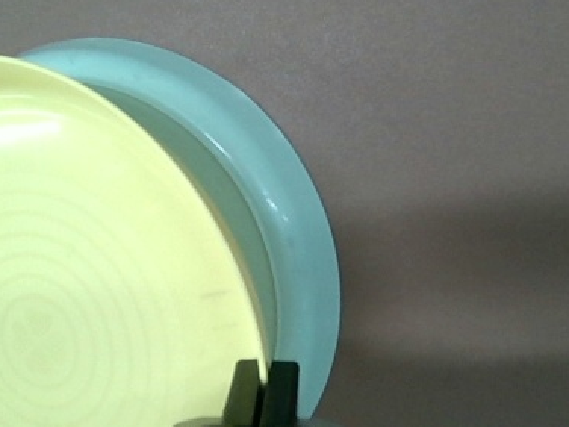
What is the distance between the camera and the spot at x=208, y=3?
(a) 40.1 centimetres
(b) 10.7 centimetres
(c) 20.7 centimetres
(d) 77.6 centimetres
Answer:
c
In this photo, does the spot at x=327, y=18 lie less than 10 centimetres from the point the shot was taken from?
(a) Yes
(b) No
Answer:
b
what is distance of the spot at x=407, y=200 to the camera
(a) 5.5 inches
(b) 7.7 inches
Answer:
b
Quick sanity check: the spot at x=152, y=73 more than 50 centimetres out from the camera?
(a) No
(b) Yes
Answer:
a
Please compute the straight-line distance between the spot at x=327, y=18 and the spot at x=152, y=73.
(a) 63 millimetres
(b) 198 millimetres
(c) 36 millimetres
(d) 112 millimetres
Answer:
a
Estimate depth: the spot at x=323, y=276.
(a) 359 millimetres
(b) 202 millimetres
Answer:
b
